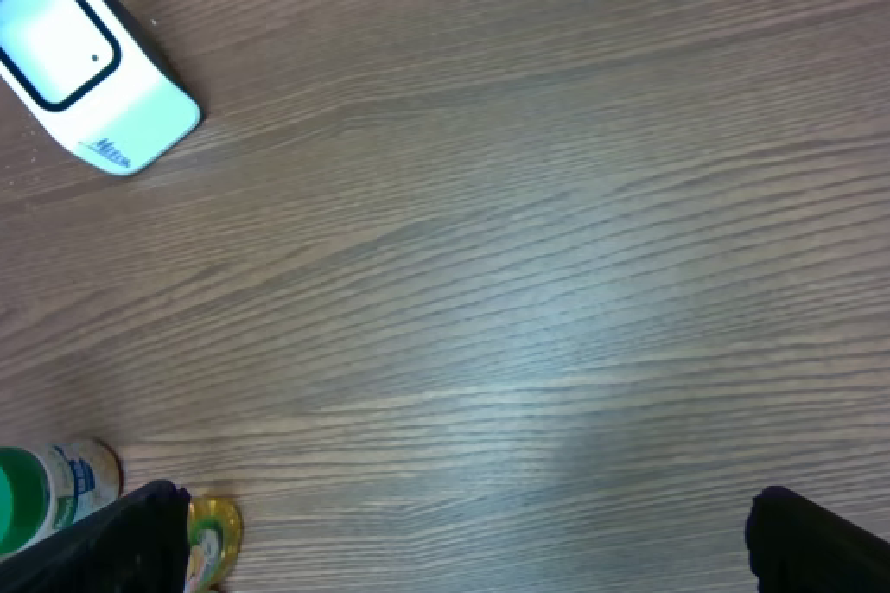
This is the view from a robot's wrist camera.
Question: Distance, please: fingertips to the small bottle near [16, 493]. Give it in millimetres.
Answer: 381

